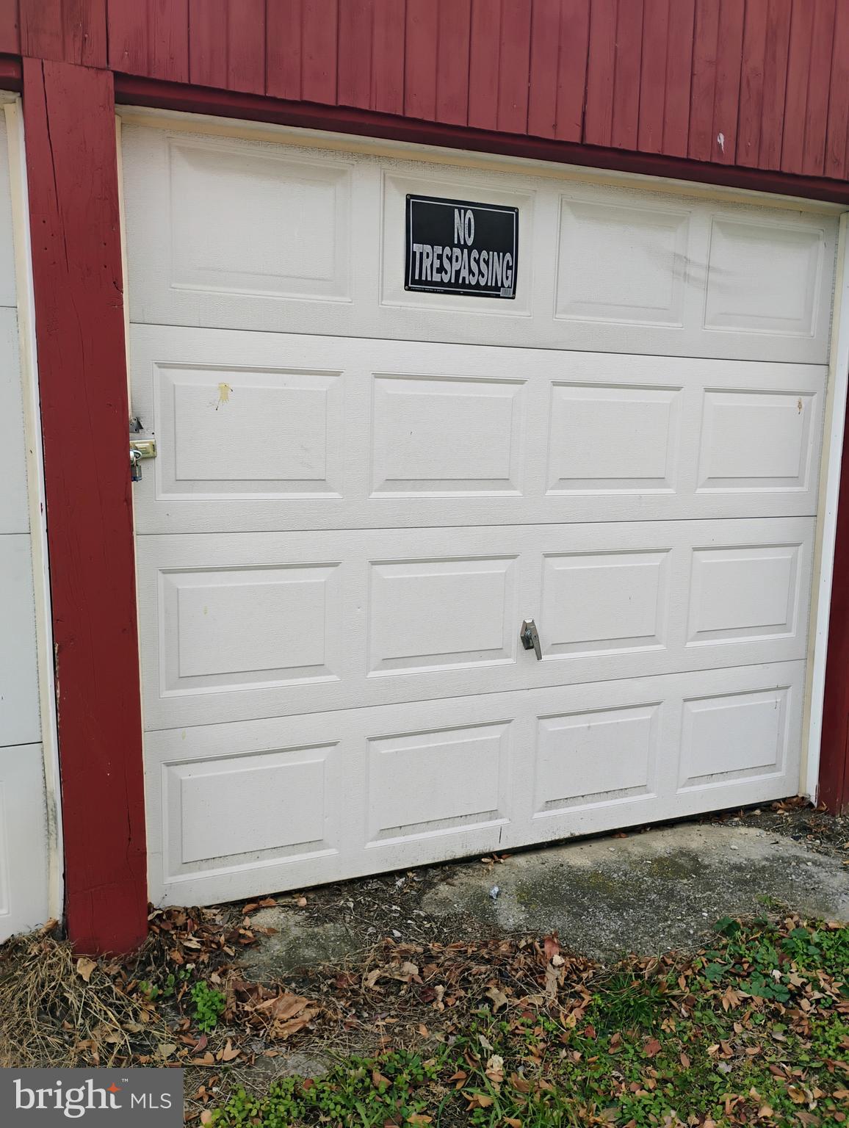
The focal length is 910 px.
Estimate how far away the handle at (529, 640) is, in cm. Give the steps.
Edges: (531, 619), (538, 661)
Real size ≈ 13.4 cm
Apparent size = √((538 − 531)² + (661 − 619)²) = 43 px
Depth = focal length × real size ÷ apparent size = 910 × 13.4 ÷ 43 = 283.6 cm
